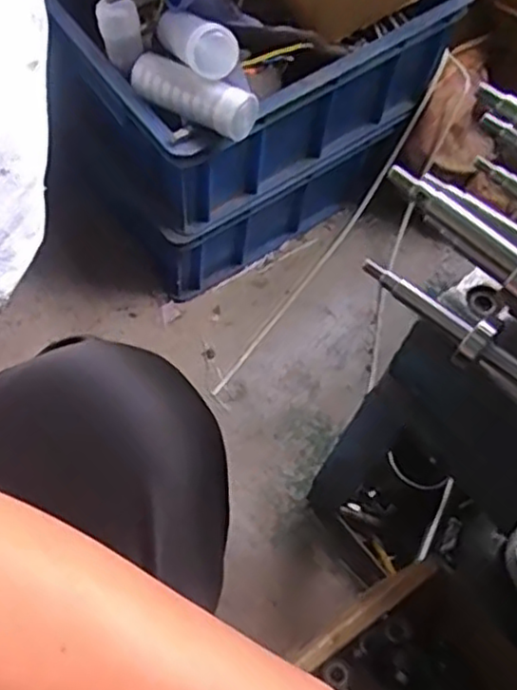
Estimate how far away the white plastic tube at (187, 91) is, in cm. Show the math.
Edge pixels: (133, 65), (255, 122)
Real size ≈ 12.5 cm
Size in pixels = √((255 - 133)² + (122 - 65)²) = 135 px
Focal length ≈ 690 px
Depth = focal length · real size / size in pixels = 690 · 12.5 / 135 = 63.9 cm
